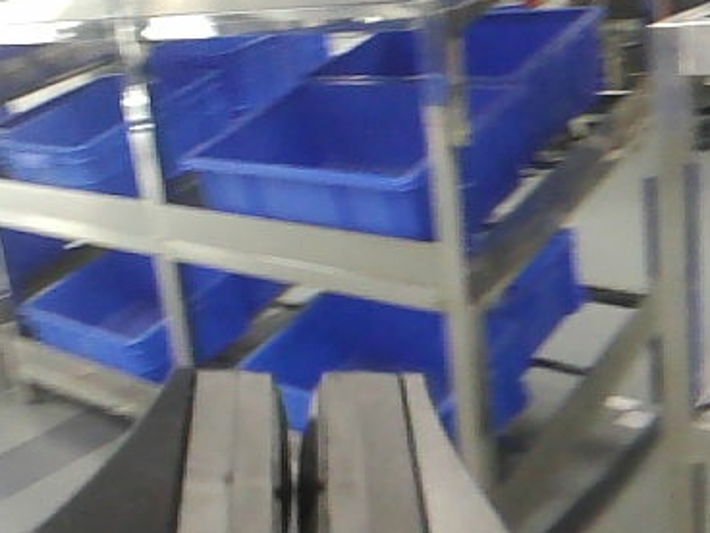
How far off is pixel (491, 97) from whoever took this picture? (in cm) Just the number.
154.2
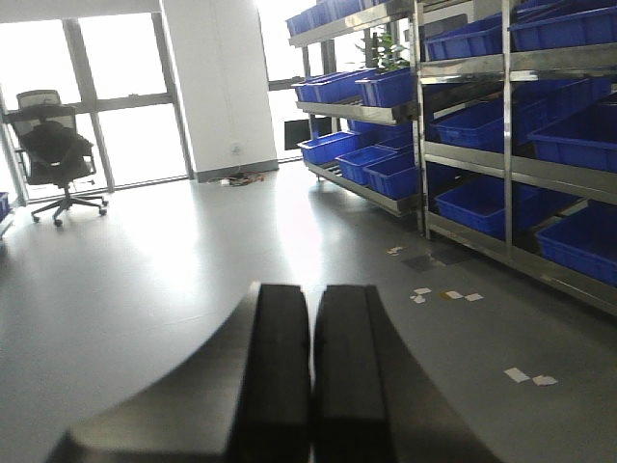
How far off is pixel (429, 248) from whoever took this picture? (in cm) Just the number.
260.9
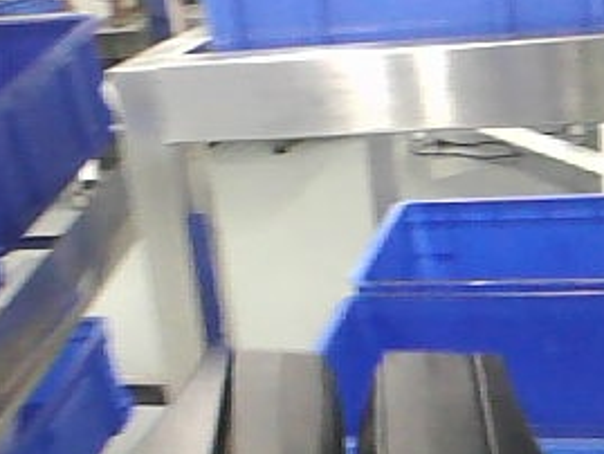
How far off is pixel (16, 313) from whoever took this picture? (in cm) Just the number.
123.4
